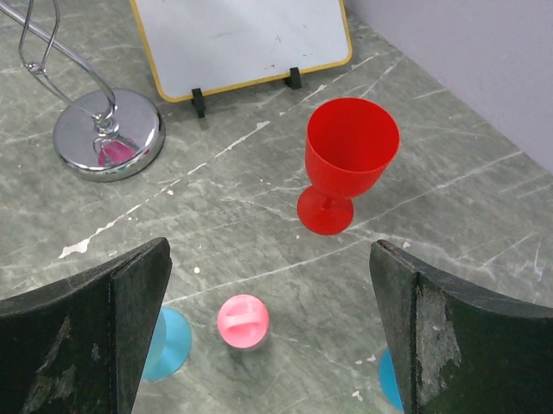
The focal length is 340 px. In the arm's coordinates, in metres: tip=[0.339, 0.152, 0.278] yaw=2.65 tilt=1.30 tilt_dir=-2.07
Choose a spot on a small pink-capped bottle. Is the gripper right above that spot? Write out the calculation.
Small pink-capped bottle: at (243, 319)
Spot straight below the gripper: (267, 313)
Offset right in the image ≈ -0.020 m
Offset up in the image ≈ -0.020 m
Image right, in the arm's axes = (cos(yaw), sin(yaw)) = (cos(2.65), sin(2.65)) = (-0.882, 0.472)
Image up, in the arm's axes = (-sin(yaw), cos(yaw)) = (-0.472, -0.882)
Move = offset right · image right + offset up · image up = -0.020 · (-0.882, 0.472) + (-0.020) · (-0.472, -0.882) = (0.027, 0.008) m
Target = tip + move = (0.339, 0.152) + (0.027, 0.008) = (0.366, 0.160) m
Length of the move = √(0.027² + 0.008²) = 0.028 m
Lined up (within 0.02 m)? 0.028 ≥ 0.02, so no
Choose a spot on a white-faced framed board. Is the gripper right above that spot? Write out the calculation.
White-faced framed board: at (216, 47)
Spot straight below the gripper: (267, 313)
Offset right in the image ≈ -0.083 m
Offset up in the image ≈ 0.354 m
Image right, in the arm's axes = (cos(yaw), sin(yaw)) = (cos(2.65), sin(2.65)) = (-0.882, 0.472)
Image up, in the arm's axes = (-sin(yaw), cos(yaw)) = (-0.472, -0.882)
Move = offset right · image right + offset up · image up = -0.083 · (-0.882, 0.472) + 0.354 · (-0.472, -0.882) = (-0.094, -0.351) m
Target = tip + move = (0.339, 0.152) + (-0.094, -0.351) = (0.245, -0.199) m
Length of the move = √((-0.094)² + (-0.351)²) = 0.363 m
Lined up (within 0.02 m)? 0.363 ≥ 0.02, so no
